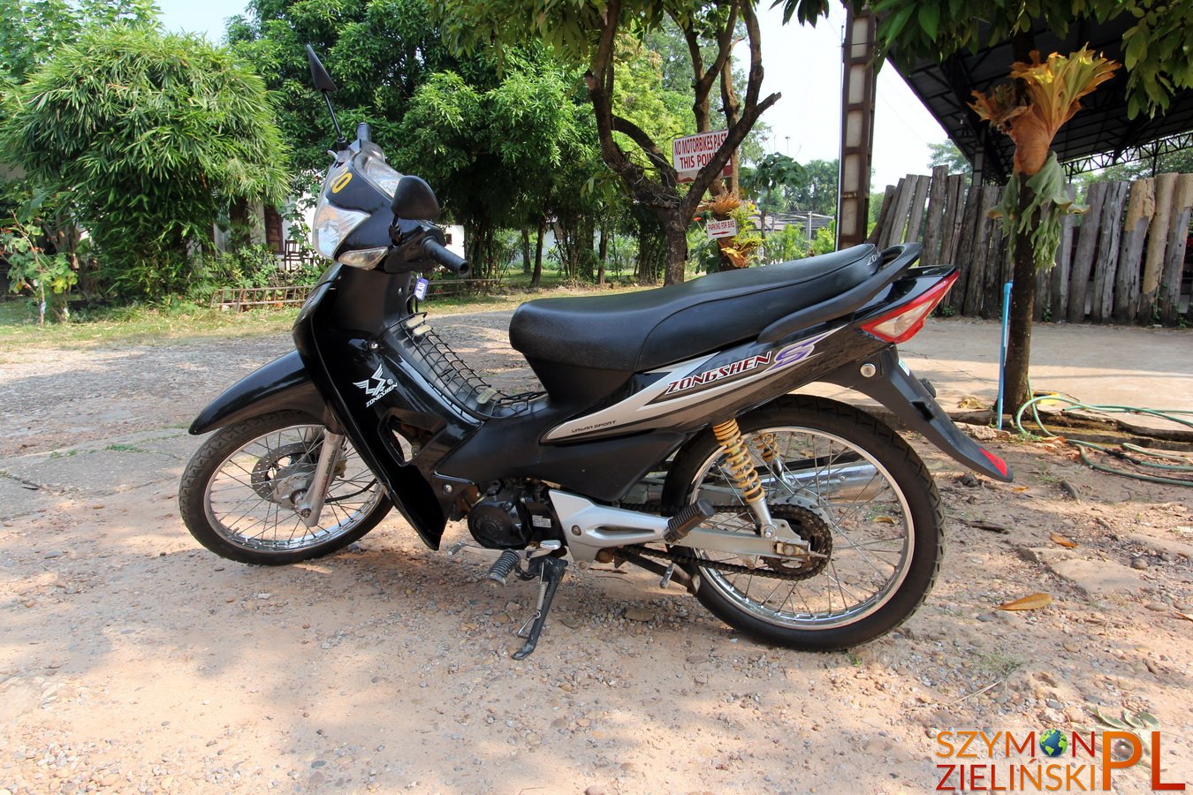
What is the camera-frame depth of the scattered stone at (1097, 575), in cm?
270.5
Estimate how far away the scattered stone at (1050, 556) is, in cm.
289.6
